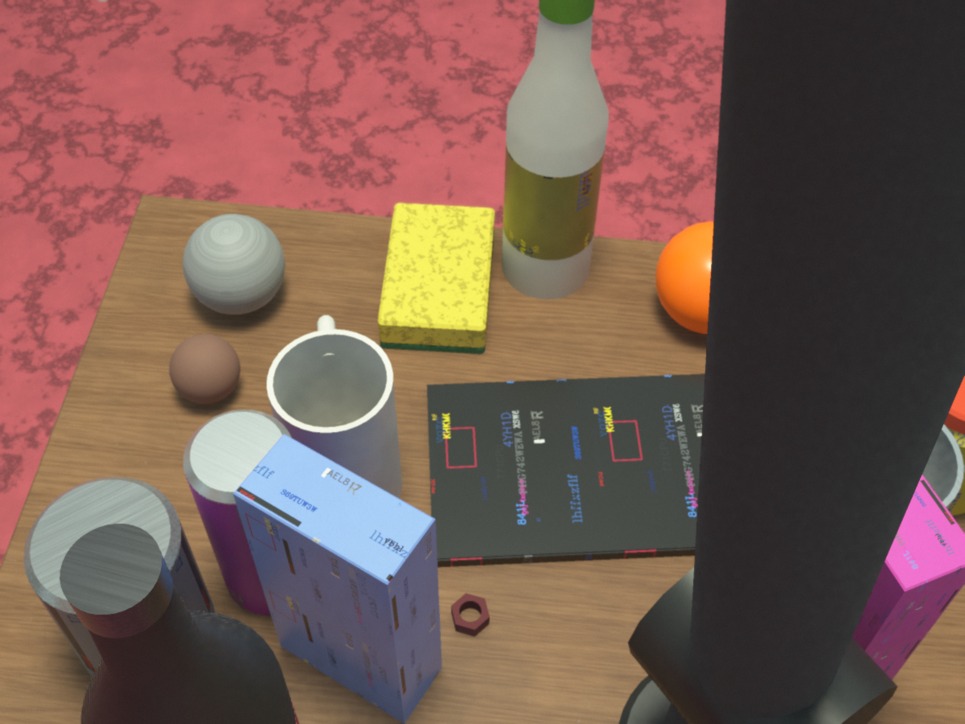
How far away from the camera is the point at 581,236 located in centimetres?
77.1

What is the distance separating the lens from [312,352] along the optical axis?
0.66m

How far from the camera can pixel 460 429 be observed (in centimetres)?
73.9

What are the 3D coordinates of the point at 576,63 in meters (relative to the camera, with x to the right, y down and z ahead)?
(0.052, -0.164, 0.669)

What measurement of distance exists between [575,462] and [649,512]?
5.3 cm

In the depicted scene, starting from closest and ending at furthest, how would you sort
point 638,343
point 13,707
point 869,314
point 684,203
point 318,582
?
point 869,314, point 318,582, point 13,707, point 638,343, point 684,203

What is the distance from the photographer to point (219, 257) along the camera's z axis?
752 millimetres

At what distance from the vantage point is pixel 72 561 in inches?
14.36

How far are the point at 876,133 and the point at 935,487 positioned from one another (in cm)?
50.5

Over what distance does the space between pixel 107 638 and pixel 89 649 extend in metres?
0.25

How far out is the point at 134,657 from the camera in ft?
1.25

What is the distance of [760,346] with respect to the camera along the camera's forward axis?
0.25 m

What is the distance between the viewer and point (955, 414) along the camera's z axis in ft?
2.11

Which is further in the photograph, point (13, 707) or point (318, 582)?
point (13, 707)

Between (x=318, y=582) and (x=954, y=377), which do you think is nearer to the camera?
(x=954, y=377)

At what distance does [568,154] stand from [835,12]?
541mm

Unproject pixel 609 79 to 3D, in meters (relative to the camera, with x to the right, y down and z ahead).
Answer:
(0.192, -0.428, 1.843)
